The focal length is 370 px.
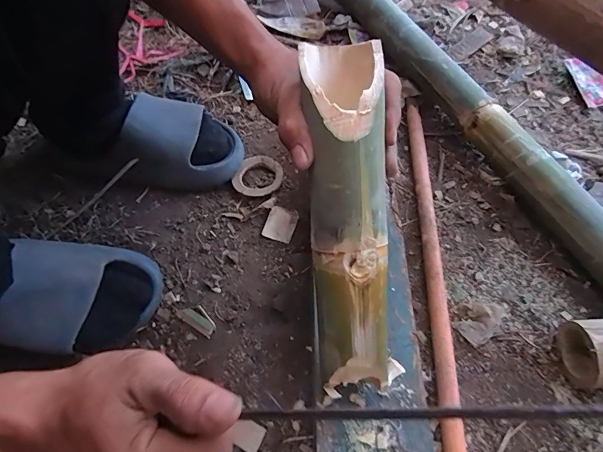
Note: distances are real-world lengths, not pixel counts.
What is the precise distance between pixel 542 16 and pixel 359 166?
0.27 meters

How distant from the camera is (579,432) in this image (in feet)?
1.25

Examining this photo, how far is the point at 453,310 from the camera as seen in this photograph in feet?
1.46

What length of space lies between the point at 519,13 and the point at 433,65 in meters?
0.22

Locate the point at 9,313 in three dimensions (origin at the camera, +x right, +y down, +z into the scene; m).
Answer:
(-0.273, 0.082, 0.369)

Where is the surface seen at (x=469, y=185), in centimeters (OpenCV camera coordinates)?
(25.6, -6.2, 54.3)

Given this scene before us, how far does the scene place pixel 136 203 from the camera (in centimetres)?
52.4

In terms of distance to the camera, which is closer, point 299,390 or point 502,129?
point 299,390

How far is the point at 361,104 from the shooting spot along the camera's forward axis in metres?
0.25

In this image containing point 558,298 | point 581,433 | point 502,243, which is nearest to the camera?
point 581,433

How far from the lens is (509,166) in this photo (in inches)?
19.55

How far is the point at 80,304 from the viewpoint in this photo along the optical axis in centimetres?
40.7

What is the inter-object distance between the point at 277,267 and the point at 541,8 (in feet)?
1.29

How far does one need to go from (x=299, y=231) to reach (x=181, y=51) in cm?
42.4

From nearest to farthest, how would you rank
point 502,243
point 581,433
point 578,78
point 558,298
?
point 581,433
point 558,298
point 502,243
point 578,78

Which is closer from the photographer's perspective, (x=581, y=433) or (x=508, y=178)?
(x=581, y=433)

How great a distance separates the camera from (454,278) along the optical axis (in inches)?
18.49

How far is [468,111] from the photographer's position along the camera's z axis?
1.746ft

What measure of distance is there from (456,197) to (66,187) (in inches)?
21.66

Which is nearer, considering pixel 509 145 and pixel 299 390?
pixel 299 390

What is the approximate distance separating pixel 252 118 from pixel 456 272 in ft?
1.31

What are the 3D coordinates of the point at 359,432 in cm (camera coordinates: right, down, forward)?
(5.5, 19.4, 34.2)

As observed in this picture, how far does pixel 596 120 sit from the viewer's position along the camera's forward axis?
23.22 inches
